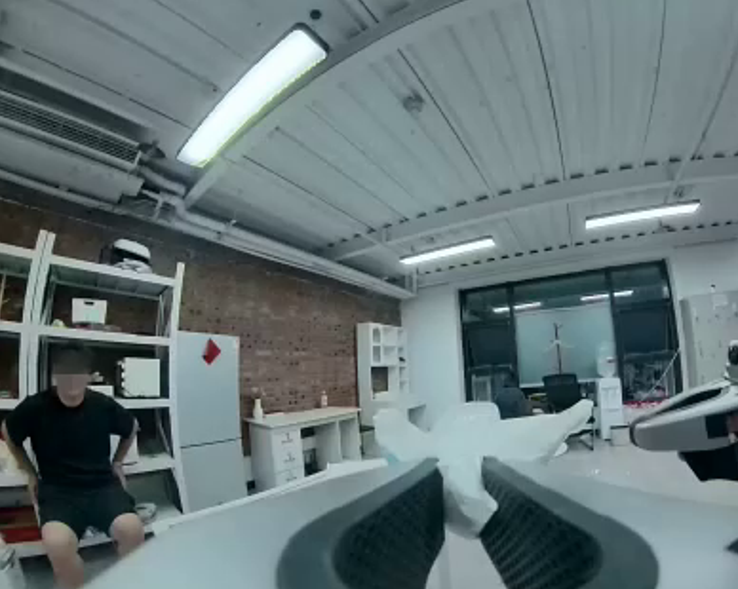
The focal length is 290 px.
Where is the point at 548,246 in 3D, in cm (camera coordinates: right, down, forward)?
(267.9, -80.9, 378.6)

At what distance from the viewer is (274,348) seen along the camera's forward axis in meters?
3.424

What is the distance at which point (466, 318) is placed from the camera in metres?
4.930

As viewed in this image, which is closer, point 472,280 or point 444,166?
point 444,166

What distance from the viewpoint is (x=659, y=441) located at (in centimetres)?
12.7

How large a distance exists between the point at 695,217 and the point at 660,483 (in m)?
3.367

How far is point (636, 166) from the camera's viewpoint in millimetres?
1801

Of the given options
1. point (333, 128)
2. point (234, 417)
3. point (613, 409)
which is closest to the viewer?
point (333, 128)

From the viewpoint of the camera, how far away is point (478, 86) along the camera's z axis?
1.552 metres

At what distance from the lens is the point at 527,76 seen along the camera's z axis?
1389 mm

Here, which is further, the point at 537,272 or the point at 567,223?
the point at 537,272

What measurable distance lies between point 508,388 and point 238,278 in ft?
12.387

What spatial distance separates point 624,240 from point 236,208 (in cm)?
513.1

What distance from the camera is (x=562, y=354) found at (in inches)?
135.55

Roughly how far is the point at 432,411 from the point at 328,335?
7.378 feet

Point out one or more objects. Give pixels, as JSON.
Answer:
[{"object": "crumpled paper", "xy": [472, 460]}]

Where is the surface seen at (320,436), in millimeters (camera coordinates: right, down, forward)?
(-655, 1698, 3357)

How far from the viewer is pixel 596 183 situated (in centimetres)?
203.1
